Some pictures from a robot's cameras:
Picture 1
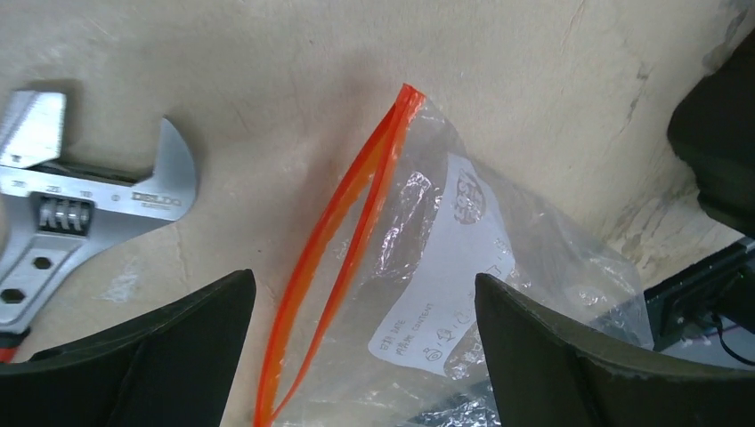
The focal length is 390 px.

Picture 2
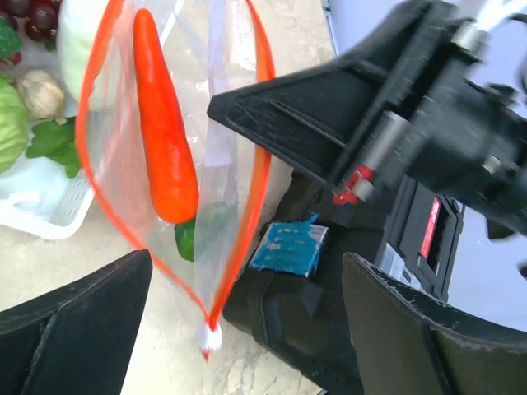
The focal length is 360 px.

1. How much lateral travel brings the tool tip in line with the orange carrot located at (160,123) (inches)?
left 3.0 inches
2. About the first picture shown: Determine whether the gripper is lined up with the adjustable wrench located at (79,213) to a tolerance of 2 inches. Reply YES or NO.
NO
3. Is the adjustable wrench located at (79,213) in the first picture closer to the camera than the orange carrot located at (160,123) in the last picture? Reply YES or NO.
YES
